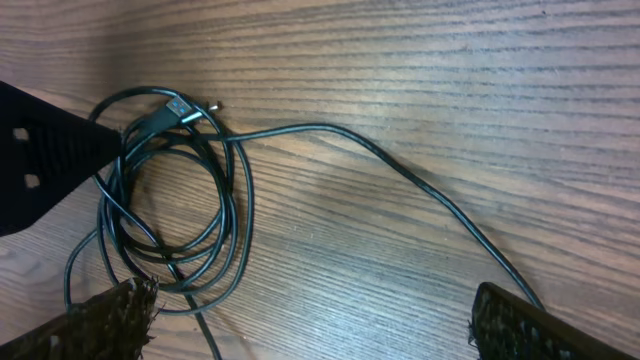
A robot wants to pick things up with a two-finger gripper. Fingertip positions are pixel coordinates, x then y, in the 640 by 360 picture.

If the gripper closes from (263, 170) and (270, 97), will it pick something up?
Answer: Yes

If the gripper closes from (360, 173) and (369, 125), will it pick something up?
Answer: No

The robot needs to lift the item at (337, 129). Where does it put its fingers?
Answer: [[279, 104], [280, 158]]

